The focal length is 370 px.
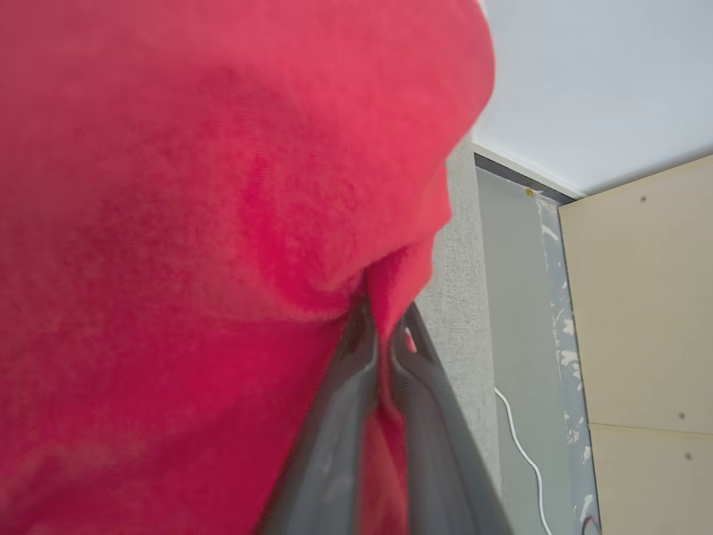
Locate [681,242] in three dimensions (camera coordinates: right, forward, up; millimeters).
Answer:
(721, 726, 59)

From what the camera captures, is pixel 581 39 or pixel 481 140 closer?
pixel 581 39

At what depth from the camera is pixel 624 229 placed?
0.829 meters

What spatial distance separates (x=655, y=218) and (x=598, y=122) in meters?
0.306

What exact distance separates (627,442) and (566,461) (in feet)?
0.525

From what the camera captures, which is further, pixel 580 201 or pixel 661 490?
pixel 580 201

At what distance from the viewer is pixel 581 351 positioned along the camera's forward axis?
86.2 centimetres

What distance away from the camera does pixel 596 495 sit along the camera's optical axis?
0.771 metres

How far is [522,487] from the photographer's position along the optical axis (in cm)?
64.3

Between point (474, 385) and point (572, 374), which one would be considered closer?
point (474, 385)

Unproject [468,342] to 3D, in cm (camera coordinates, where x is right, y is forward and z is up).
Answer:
(6.9, 21.6, -4.6)

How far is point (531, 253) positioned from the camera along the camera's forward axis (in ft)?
2.800

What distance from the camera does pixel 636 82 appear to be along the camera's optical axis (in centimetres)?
56.5

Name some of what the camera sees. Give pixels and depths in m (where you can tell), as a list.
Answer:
- thin white cable (539, 483)
- paint-flecked grey strip (569, 342): 0.859 m

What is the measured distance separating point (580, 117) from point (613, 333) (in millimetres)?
511

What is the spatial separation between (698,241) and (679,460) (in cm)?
47.3

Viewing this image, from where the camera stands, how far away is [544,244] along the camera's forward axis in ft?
2.930

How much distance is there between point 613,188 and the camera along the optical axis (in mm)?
875
